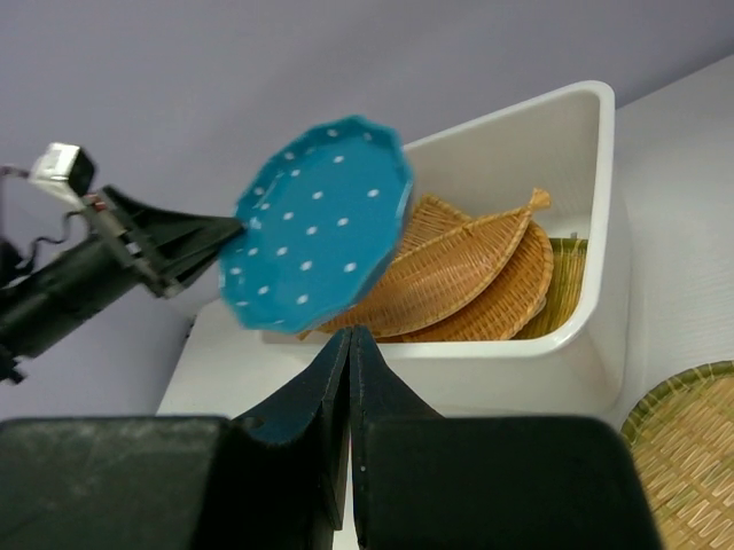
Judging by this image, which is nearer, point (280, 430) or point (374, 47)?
point (280, 430)

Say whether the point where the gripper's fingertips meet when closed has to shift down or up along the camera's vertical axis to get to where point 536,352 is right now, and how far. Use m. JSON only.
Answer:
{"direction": "down", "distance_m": 0.024}

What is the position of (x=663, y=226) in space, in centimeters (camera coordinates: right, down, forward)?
(29.6, -5.2, 45.1)

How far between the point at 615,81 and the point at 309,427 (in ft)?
2.205

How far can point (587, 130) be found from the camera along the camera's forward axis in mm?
417

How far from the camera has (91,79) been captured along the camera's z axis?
0.655m

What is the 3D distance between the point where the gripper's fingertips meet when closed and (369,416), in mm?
73

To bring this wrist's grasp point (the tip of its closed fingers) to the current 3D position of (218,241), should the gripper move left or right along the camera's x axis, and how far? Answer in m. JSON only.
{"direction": "left", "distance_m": 0.128}

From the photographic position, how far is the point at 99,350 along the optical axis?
0.882 meters

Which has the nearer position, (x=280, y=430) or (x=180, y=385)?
(x=280, y=430)

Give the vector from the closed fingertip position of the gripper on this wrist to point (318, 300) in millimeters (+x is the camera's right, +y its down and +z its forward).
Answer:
(-31, -3, 177)

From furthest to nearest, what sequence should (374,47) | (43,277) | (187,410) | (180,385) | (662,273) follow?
(180,385), (187,410), (374,47), (662,273), (43,277)

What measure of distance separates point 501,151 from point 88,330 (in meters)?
0.830

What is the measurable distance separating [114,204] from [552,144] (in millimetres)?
410

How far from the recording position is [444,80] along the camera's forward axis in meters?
0.607

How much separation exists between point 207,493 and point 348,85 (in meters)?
0.659

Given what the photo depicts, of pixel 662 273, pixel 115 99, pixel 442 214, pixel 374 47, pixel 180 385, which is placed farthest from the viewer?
pixel 180 385

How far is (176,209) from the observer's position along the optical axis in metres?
0.826

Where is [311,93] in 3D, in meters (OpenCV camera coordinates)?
(-0.082, -0.262, 0.640)

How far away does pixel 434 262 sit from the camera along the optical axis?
512 millimetres

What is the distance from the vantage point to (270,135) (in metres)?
0.696

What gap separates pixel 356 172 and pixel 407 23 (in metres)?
0.304

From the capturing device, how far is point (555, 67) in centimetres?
57.8

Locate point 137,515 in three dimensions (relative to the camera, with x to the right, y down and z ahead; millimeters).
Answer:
(-15, 16, 30)

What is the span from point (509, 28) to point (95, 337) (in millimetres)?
892

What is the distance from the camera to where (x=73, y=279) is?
0.359m

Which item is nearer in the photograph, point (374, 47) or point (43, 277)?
point (43, 277)
